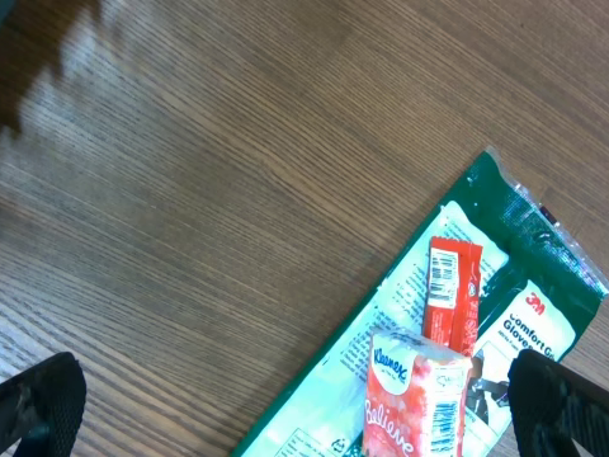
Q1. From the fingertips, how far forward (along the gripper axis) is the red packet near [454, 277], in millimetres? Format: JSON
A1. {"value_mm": 124}

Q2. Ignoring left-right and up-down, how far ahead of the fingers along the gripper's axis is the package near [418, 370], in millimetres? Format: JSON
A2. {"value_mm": 71}

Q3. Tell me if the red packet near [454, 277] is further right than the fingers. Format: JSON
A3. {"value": true}

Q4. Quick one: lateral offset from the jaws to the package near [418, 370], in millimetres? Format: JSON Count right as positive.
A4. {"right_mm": 55}

